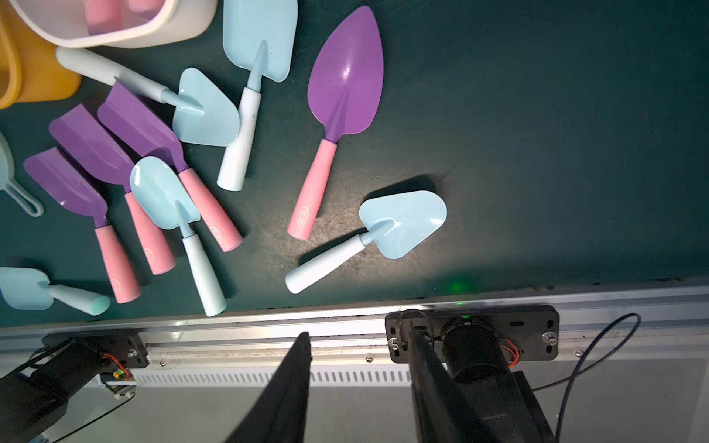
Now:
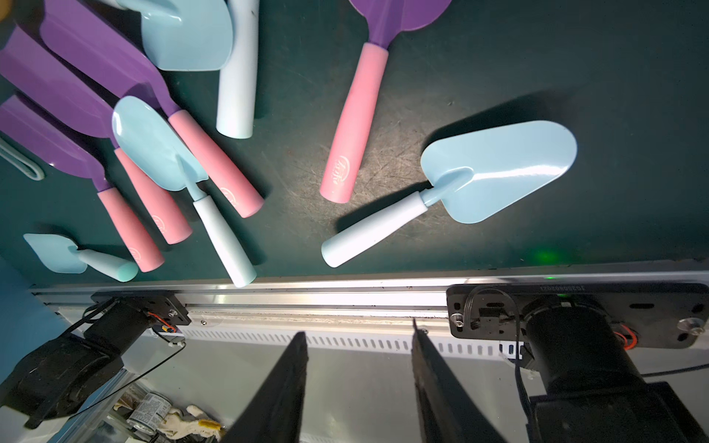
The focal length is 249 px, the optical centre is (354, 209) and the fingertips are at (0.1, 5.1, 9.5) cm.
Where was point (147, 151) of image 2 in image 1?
[152, 196]
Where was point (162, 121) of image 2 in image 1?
[173, 175]
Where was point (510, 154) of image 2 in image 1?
[412, 211]
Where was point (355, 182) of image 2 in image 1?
[314, 226]
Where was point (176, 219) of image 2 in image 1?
[164, 253]
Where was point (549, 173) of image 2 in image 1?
[434, 225]
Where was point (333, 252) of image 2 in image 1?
[294, 281]
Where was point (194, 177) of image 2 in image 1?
[187, 218]
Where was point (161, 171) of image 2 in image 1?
[161, 212]
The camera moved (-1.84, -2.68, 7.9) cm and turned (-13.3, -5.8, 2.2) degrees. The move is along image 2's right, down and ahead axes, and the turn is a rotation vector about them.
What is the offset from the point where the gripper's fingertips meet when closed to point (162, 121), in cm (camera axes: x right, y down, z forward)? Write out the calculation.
In image 1: (173, 175)
Lens distortion: small
With the camera's turn undone = (173, 175) rotated by (13.3, 5.8, -2.2) degrees = (198, 124)
Shift in x = 198 − 162 = 36 px
Pixels from centre = 198 − 354 = -156 px
Depth = (focal length × move right − pixels from centre × move ahead) ÷ shift = (249 × (-1.84) − (-156) × 7.9) ÷ 36 = (-458.16 − (-1232.4)) ÷ 36 = 774.24 ÷ 36 = 21.5 cm
Right of the camera ≈ -16.7 cm
Down from the camera ≈ -7.1 cm
From the fingertips = (right, down, depth) − fingertips = (-16.7, -7.1, 21.5) − (0.1, 5.1, 9.5) = (-16.8, -12.2, 12.0) cm
Would the fingertips close on that exact spot? no
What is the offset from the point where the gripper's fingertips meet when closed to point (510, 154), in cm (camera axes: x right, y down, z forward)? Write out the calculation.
In image 1: (412, 211)
Lens distortion: small
With the camera's turn undone = (412, 211) rotated by (13.3, 5.8, -2.2) degrees = (440, 148)
Shift in x = 440 − 510 = -70 px
Pixels from centre = 440 − 354 = 86 px
Depth = (focal length × move right − pixels from centre × move ahead) ÷ shift = (249 × (-1.84) − 86 × 7.9) ÷ (-70) = (-458.16 − 679.4) ÷ (-70) = -1137.56 ÷ (-70) = 16.3 cm
Right of the camera ≈ 10.2 cm
Down from the camera ≈ -3.3 cm
From the fingertips = (right, down, depth) − fingertips = (10.2, -3.3, 16.3) − (0.1, 5.1, 9.5) = (10.1, -8.4, 6.8) cm
Would the fingertips close on that exact spot? no
